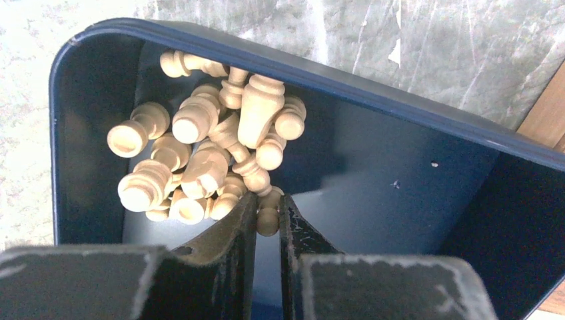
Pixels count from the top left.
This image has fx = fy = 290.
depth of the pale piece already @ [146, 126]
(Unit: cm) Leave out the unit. 12.1
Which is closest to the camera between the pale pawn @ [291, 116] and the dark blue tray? pale pawn
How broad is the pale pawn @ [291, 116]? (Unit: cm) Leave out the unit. 1.1
